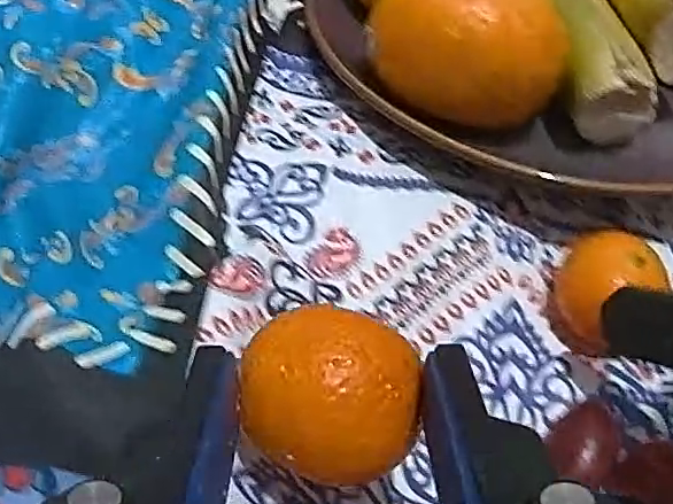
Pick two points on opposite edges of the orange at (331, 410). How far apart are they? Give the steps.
True size ≈ 3.4 cm
Opposite edges: (331, 305), (331, 486)
Size in pixels = 486 − 305 = 181 px
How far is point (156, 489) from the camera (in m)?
0.081
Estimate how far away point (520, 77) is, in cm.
20.6
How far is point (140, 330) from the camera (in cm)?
16.6
